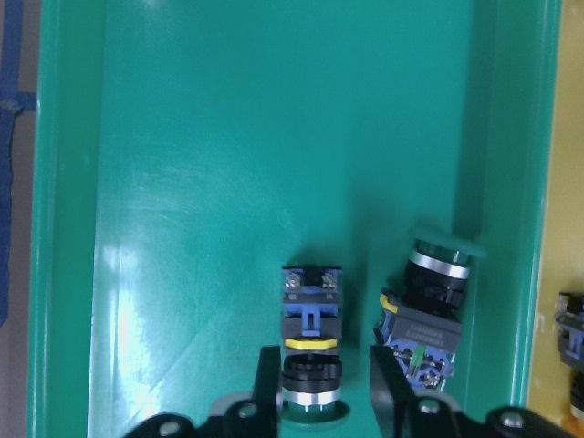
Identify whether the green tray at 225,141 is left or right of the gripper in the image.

left

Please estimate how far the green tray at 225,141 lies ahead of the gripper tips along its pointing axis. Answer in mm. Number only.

79

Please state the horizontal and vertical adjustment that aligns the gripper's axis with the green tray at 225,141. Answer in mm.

left by 49 and up by 91

